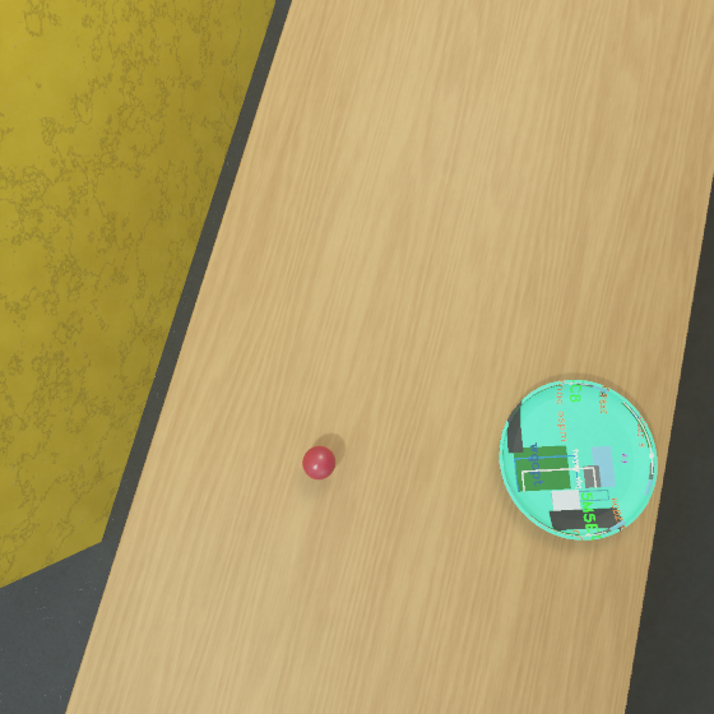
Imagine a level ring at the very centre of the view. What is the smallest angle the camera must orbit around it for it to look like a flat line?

Around 82°

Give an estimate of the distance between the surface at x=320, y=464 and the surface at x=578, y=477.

Around 31.3 centimetres

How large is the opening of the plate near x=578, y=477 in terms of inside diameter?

Around 18.1 centimetres

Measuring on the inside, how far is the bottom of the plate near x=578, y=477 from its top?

Around 1.3 centimetres

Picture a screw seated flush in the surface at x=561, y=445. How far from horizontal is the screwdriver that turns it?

Around 90°

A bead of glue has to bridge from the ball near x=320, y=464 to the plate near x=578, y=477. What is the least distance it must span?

Around 19.6 centimetres

